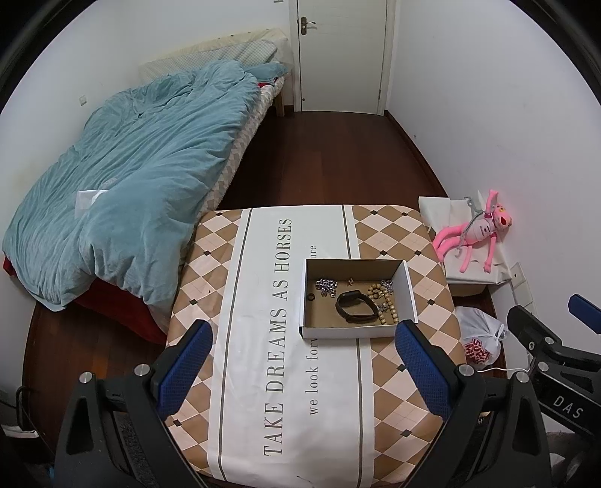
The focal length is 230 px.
From where this photo was taken, how far away is point (284, 340)?
Options: 8.7 centimeters | 37.4 centimeters | 18.0 centimeters | 4.2 centimeters
37.4 centimeters
Find the difference in distance from the camera, point (200, 184) versus point (362, 285).
Options: 9.8 centimeters | 5.4 centimeters | 18.0 centimeters
9.8 centimeters
How far does the camera sit from point (242, 384)?
Options: 67.3 centimeters | 32.9 centimeters | 16.1 centimeters
32.9 centimeters
As seen in the photo, which lies farther from the camera: point (424, 212) or point (177, 356)?
Options: point (424, 212) | point (177, 356)
point (424, 212)
Tell me the distance from the viewpoint to point (313, 259).
Options: 63.2 centimeters | 103.1 centimeters | 23.8 centimeters | 38.7 centimeters
38.7 centimeters
What's the 3D distance point (313, 259) to point (200, 184)?
Options: 36.1 centimeters | 74.1 centimeters | 151.9 centimeters | 311.5 centimeters
36.1 centimeters
